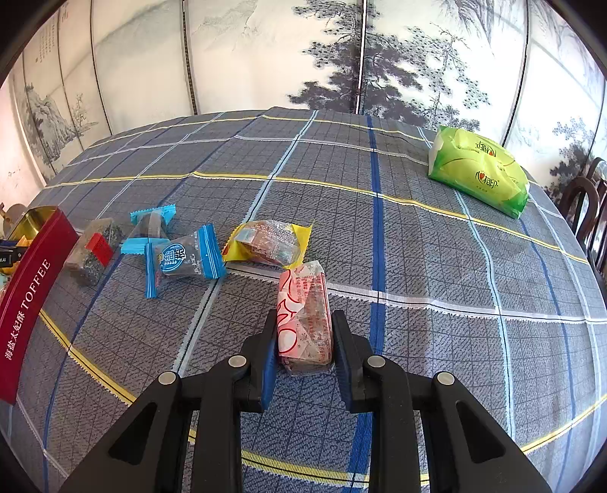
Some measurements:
**Question:** Imagine a barrier running down the left edge of the frame. Which would be nearer to it sideways, the green tissue pack or the yellow packet at (268, 243)?
Options: the green tissue pack | the yellow packet
**Answer:** the yellow packet

**Question:** The green tissue pack lands on which side, right or left, if the image is flipped top-to-bottom?
Options: left | right
**Answer:** right

**Question:** Suppose a haze effect is added that grows stronger toward the bottom of the picture; which of the green tissue pack or the red-and-white wrapped bar looks hazier?
Options: the red-and-white wrapped bar | the green tissue pack
**Answer:** the red-and-white wrapped bar

